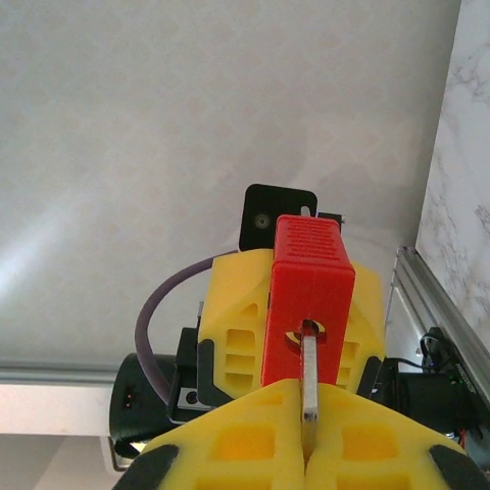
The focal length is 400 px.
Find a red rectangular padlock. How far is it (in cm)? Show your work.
Pixel: (311, 291)
Edges: (269, 300), (350, 307)
Apparent size = √((350 − 269)² + (307 − 300)²) = 81 px
Real size ≈ 2.1 cm
Distance = focal length × real size ÷ apparent size = 400 × 2.1 ÷ 81 = 10.4 cm
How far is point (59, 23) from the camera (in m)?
0.537
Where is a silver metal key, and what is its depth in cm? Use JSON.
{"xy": [311, 373], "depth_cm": 8.3}
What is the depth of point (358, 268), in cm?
14.1
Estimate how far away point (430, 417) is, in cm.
40.0
